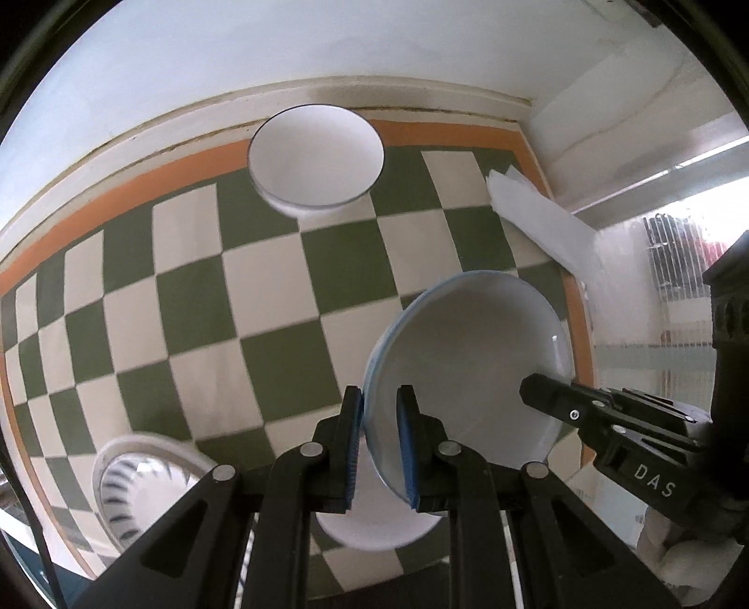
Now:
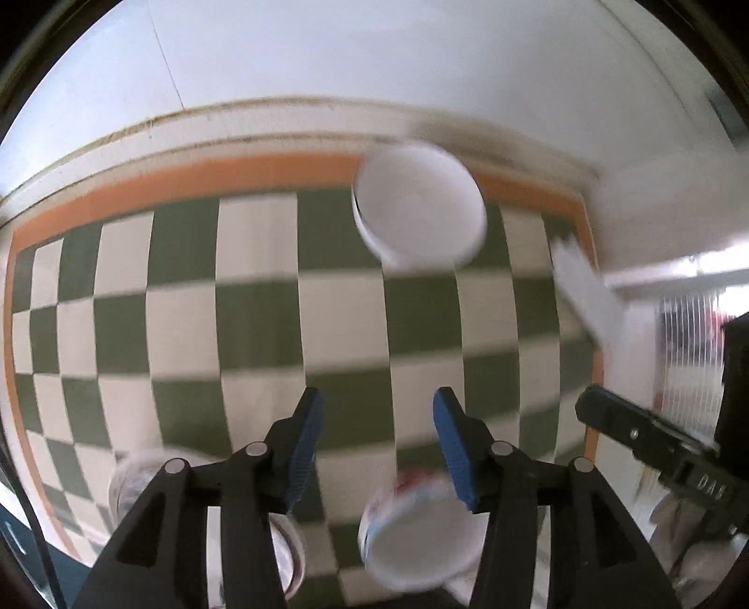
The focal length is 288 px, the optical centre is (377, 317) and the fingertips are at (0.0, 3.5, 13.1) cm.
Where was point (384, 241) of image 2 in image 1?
[287, 202]
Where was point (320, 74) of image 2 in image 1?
[214, 74]
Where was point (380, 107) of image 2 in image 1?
[276, 87]
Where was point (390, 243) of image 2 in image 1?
[294, 202]
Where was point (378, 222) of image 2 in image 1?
[278, 186]
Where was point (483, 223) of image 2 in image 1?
[382, 160]
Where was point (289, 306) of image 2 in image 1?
[218, 283]
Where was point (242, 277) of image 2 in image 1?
[176, 268]
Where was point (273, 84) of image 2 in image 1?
[178, 94]
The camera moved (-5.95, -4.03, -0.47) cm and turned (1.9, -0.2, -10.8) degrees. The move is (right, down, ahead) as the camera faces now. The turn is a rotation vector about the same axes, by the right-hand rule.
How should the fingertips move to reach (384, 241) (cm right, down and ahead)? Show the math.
Match in image 1: (287, 202)
Lens distortion: too large to triangulate
Depth ≈ 21.4 cm
Right of the camera ≈ 0.5 cm
Down from the camera ≈ -5.8 cm
From the fingertips = (right, down, depth) - fingertips = (0.5, -5.8, 21.4) - (0.0, 3.5, 13.1) = (0.5, -9.3, 8.3) cm
Is that point where the fingertips would close? no
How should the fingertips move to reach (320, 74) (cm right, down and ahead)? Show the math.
Match in image 1: (214, 74)
Lens distortion: too large to triangulate
Depth ≈ 18.0 cm
Right of the camera ≈ -4.9 cm
Down from the camera ≈ -21.2 cm
From the fingertips = (right, down, depth) - fingertips = (-4.9, -21.2, 18.0) - (0.0, 3.5, 13.1) = (-4.9, -24.7, 4.9) cm
Is that point where the fingertips would close? no
